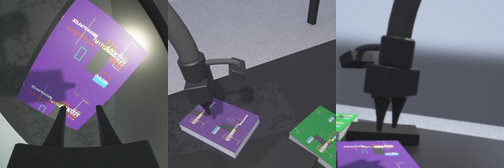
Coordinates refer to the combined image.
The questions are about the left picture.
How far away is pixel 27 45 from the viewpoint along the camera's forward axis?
179 millimetres

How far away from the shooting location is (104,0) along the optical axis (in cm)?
15.3

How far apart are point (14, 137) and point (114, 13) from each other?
199.0 centimetres

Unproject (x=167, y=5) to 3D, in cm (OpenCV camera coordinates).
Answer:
(14.4, -13.3, 12.7)

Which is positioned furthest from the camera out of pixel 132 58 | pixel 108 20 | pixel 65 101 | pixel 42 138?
pixel 42 138

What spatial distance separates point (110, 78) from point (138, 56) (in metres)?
0.059

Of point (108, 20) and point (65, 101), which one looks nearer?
point (108, 20)

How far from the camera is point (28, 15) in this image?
0.515ft

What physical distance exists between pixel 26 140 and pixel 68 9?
354mm

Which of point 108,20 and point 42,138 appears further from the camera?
point 42,138

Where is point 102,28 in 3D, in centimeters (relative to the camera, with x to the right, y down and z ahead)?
(2.6, -7.7, 14.8)

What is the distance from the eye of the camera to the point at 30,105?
0.198m

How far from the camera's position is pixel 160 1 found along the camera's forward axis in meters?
0.125

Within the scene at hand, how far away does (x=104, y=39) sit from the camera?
0.507 ft

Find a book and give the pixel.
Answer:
[81, 64]

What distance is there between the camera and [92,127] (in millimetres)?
269

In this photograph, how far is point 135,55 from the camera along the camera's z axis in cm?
16.6

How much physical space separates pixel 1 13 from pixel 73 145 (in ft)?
1.211
